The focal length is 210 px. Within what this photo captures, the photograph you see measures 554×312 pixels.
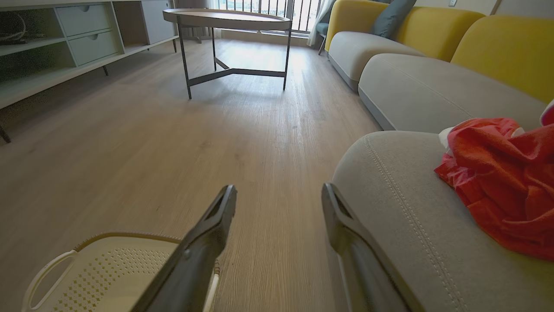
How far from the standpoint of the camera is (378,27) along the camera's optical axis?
215.3cm

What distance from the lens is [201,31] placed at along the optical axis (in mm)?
2917

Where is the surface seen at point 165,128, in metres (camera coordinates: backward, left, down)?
(-1.067, 0.550, -0.134)

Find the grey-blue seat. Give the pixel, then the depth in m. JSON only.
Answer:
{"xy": [398, 194], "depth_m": 0.316}

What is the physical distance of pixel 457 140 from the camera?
27.8 cm

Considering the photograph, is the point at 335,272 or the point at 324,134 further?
the point at 324,134

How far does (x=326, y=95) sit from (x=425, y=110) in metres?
0.851

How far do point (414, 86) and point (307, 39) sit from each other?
2711 millimetres

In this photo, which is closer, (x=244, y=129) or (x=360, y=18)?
(x=244, y=129)

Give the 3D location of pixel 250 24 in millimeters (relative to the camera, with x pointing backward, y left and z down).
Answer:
(-1130, 132, -696)

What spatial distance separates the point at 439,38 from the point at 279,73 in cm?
116.9

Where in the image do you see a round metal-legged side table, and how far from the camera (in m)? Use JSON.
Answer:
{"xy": [230, 20], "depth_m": 1.097}

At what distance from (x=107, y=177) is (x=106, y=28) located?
114.2cm

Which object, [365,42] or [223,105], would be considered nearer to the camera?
[223,105]

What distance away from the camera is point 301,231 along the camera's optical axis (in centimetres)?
64.4

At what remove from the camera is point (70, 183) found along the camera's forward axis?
0.740m

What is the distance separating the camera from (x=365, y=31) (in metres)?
2.363

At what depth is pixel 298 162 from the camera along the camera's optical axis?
3.010ft

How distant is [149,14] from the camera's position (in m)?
1.684
